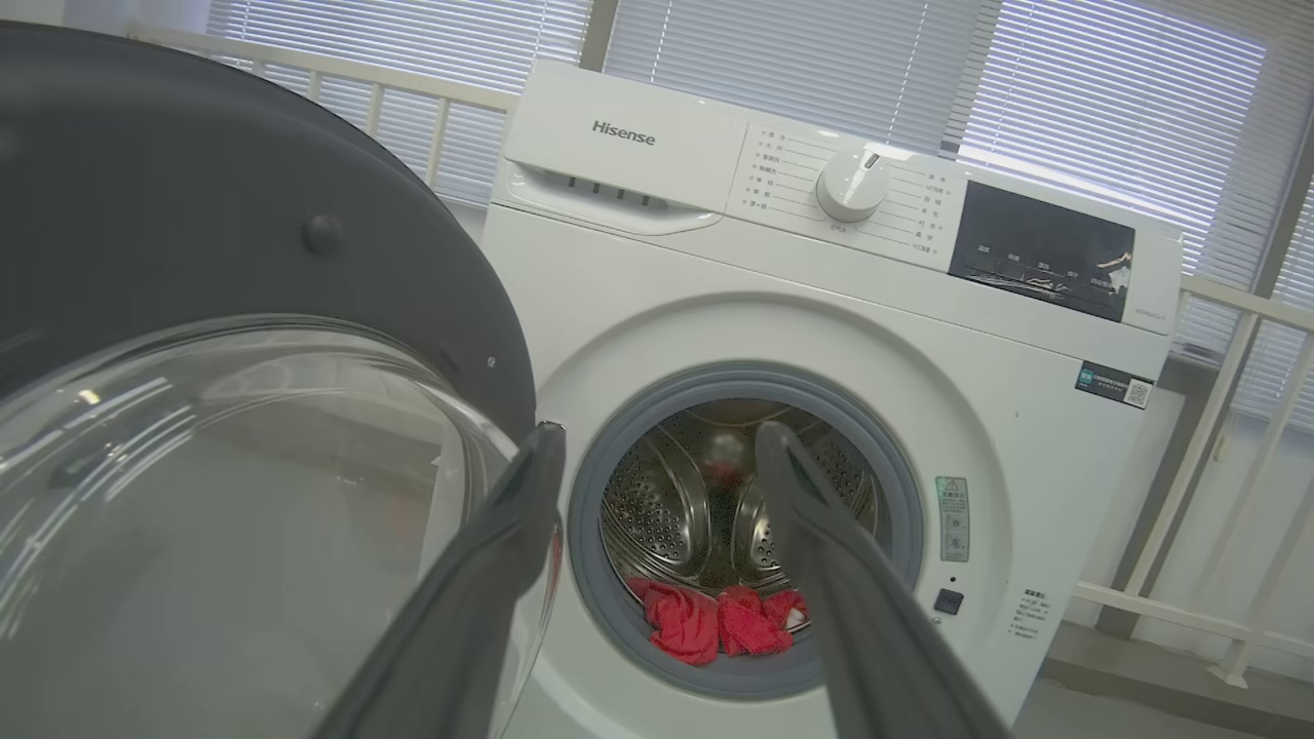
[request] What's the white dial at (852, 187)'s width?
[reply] 6.2 cm
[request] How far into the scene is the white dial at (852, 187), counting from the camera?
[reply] 40.0 cm
